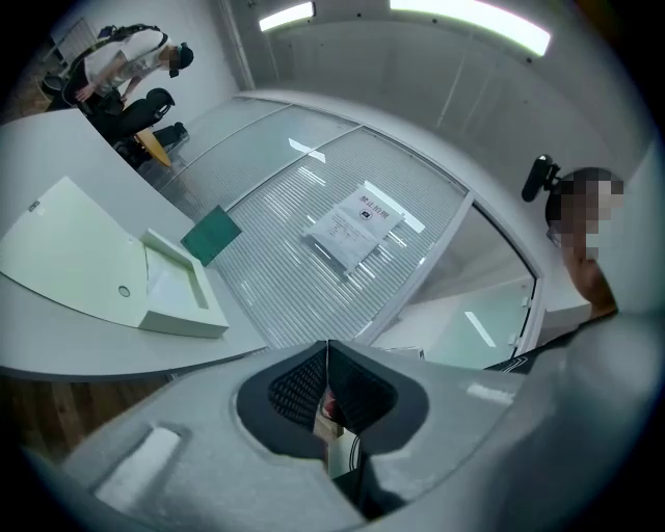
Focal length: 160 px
What's the camera's distance to the surface at column 358, row 184?
A. 1.676 m
B. 0.502 m
C. 0.917 m
D. 0.275 m

C

What's the camera's distance to the surface at column 394, row 373?
A. 0.062 m
B. 0.134 m
C. 0.289 m
D. 0.029 m

A

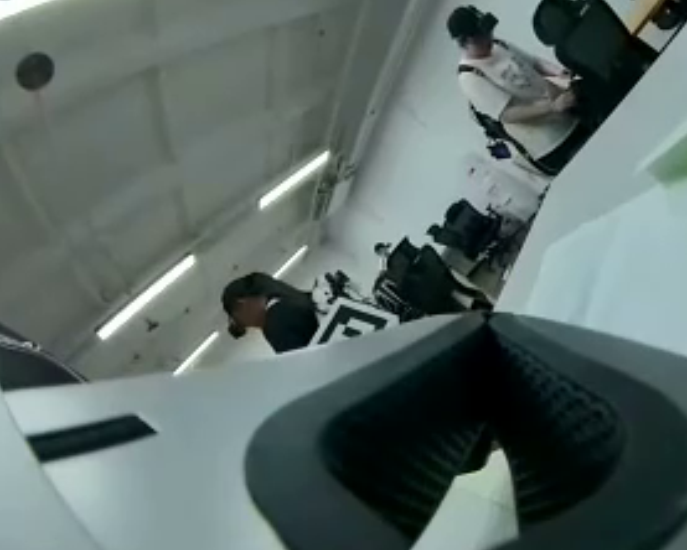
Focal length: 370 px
What's the camera's distance to the surface at column 192, row 35?
A. 0.640 m
B. 1.843 m
C. 3.129 m
D. 1.086 m

C

What's the camera's distance to the surface at column 586, row 78?
A. 0.589 m
B. 1.084 m

B

